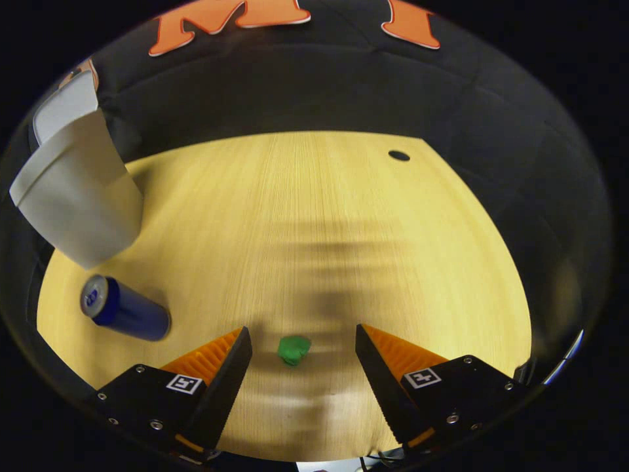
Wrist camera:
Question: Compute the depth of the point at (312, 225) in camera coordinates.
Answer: around 24.9 centimeters

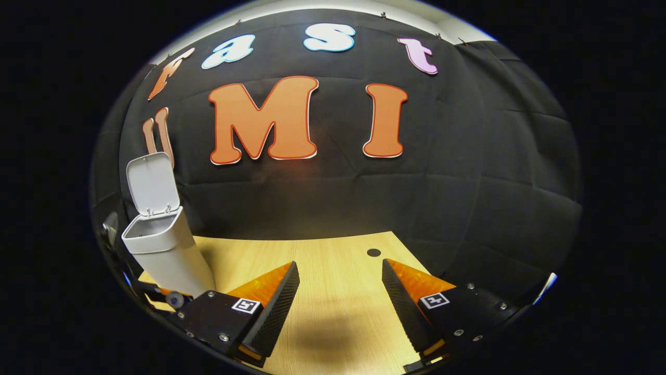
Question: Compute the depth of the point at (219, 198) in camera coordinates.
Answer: around 51.6 centimeters

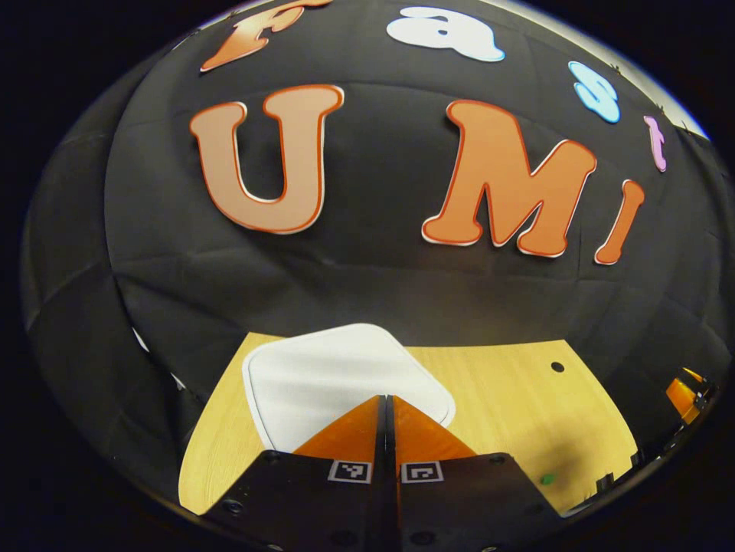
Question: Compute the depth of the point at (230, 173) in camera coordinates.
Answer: around 36.6 centimeters

